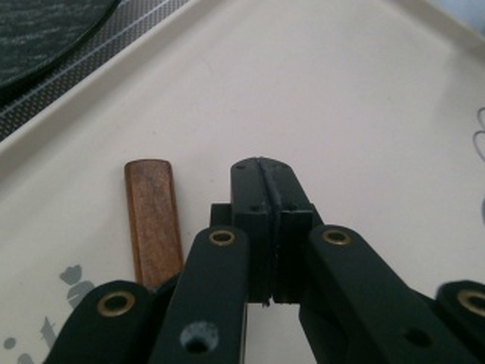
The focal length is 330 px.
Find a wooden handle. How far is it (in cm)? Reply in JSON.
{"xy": [152, 220], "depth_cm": 10.9}
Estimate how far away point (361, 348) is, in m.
0.050
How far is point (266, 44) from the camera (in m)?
0.172
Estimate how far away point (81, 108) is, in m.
0.121
